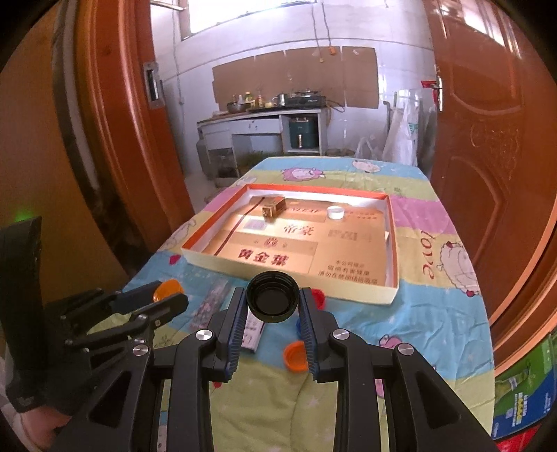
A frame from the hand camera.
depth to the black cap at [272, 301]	119mm
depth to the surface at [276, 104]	1898mm
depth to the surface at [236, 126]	1744mm
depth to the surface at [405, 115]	1052mm
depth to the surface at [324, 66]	1553mm
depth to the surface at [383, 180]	493mm
